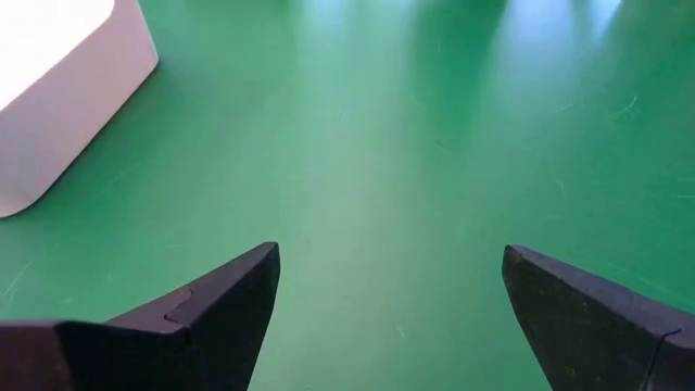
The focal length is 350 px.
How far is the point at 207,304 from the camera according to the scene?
0.066 m

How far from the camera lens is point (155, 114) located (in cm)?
26.6

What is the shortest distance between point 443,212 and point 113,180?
0.216 m

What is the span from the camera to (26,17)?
0.300 metres

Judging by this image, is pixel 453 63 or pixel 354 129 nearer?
pixel 354 129

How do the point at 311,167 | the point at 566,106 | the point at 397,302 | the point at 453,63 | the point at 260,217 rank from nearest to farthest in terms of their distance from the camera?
the point at 397,302, the point at 260,217, the point at 311,167, the point at 566,106, the point at 453,63

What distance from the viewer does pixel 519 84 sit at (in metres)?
0.286

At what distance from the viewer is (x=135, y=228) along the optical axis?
0.212 m

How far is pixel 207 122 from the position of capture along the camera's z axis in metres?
0.261

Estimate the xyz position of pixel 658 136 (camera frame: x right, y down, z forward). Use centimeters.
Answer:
(22.5, -4.6, 25.4)

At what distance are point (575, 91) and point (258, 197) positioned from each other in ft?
0.853

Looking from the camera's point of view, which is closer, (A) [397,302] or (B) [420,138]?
(A) [397,302]

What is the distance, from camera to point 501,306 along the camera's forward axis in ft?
0.609

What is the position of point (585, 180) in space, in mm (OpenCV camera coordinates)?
(156, -12, 231)

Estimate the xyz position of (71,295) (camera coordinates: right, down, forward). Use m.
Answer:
(-0.152, 0.053, 0.189)

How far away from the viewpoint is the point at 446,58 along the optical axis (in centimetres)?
30.5

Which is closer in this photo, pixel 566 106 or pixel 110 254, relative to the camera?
pixel 110 254

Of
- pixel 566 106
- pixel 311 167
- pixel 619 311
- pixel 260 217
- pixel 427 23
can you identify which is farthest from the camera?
pixel 427 23

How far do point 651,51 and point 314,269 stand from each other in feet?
1.165

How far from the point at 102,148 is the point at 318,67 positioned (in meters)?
0.174

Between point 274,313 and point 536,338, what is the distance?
132 millimetres

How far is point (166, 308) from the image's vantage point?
0.065 metres

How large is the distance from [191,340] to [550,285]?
0.078m
